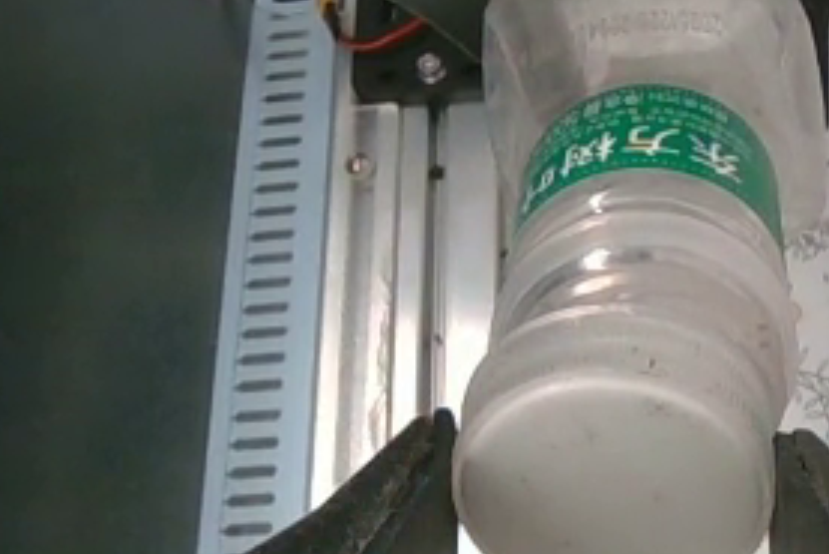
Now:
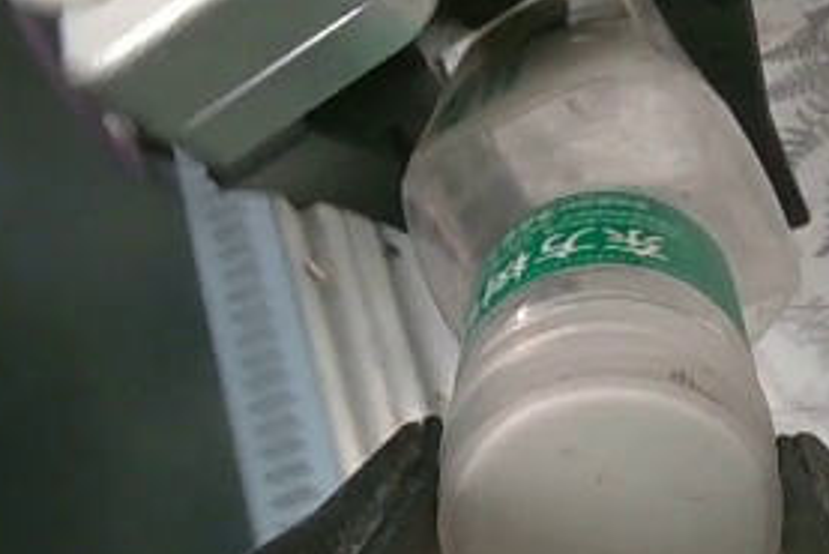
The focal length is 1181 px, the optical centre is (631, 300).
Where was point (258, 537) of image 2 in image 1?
[211, 412]
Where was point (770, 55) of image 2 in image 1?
out of view
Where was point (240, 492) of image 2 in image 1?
[208, 361]
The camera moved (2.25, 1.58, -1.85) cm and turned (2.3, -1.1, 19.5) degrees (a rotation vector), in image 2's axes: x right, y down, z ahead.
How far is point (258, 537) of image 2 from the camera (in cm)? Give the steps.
Match in image 1: (211, 412)
Lens distortion: small
Corrected for the turn = (211, 412) rotated by (-2.3, 1.1, -19.5) degrees = (302, 589)
Parallax in y = 589 − 537 = 52 px
Pixels from centre = 589 − 300 = 289 px
Depth = (focal length × move down − pixels from centre × move ahead) / parallax = (1181 × 1.58 − 289 × (-1.85)) / 52 = (1865.98 − (-534.65)) / 52 = 2400.63 / 52 = 46.2 cm
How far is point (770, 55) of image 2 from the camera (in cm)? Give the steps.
Match in image 1: out of view, so can't triangulate
Estimated depth ≈ 49.9 cm
